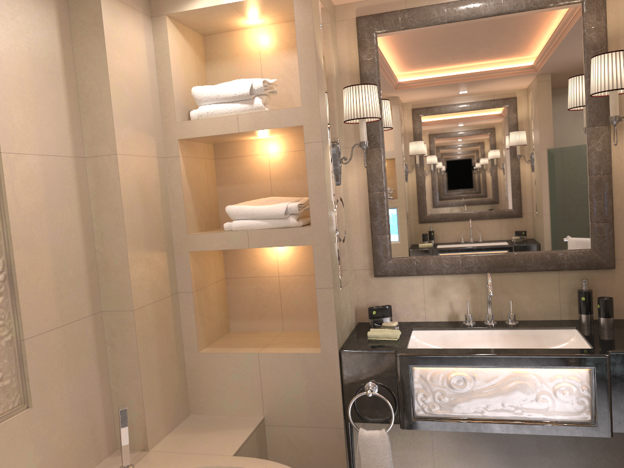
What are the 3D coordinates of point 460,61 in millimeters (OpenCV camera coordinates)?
(717, -828, 2599)

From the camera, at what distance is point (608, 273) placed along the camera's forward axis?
8.33ft

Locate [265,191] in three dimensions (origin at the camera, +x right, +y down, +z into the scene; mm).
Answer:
(-239, -223, 2809)

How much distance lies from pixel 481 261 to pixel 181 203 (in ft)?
4.82

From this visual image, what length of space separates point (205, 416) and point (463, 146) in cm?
180

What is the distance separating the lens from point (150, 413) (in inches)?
90.4

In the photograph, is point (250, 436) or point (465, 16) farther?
point (465, 16)

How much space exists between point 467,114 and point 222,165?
127 centimetres

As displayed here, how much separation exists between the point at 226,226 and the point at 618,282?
1861 millimetres

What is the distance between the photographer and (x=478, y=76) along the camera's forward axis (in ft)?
8.49

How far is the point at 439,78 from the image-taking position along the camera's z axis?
2633 millimetres

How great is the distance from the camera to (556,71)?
2497 millimetres

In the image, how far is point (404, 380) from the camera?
2.29m

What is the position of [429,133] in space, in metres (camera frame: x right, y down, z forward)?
(0.58, -0.49, 2.67)

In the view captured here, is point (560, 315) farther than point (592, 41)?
Yes

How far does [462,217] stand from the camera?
8.75 ft

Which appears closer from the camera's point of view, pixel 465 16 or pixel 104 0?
pixel 104 0

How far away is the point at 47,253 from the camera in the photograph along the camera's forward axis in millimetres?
1977

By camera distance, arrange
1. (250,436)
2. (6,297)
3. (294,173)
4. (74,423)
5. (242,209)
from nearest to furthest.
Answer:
(6,297), (74,423), (250,436), (242,209), (294,173)

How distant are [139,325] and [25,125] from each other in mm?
887

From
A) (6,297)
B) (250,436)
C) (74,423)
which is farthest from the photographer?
(250,436)

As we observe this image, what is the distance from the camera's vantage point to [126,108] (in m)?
2.25

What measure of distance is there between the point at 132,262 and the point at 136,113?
646 millimetres
